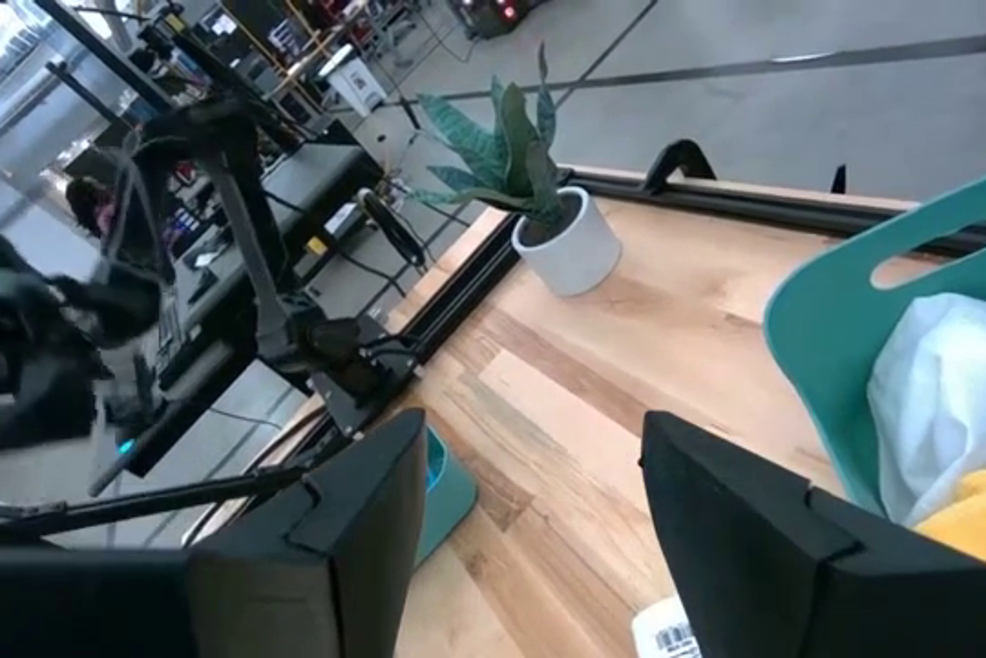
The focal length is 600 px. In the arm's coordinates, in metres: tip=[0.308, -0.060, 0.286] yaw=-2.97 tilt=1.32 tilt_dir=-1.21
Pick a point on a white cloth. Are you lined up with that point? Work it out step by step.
White cloth: pixel (966, 373)
Spot straight below the gripper: below the picture
Gap right in the picture ≈ 0.112 m
Gap up in the picture ≈ 0.134 m
Picture right, in the arm's axes = (cos(yaw), sin(yaw)) = (cos(-2.97), sin(-2.97)) = (-0.985, -0.171)
Picture up, in the arm's axes = (-sin(yaw), cos(yaw)) = (0.171, -0.985)
Move = gap right × picture right + gap up × picture up = 0.112 × (-0.985, -0.171) + 0.134 × (0.171, -0.985) = (-0.087, -0.151) m
New position = tip + move = (0.308, -0.060) + (-0.087, -0.151) = (0.221, -0.211) m
Distance to move = √((-0.087)² + (-0.151)²) = 0.174 m
Lined up (within 0.02 m)? 0.174 ≥ 0.02, so no
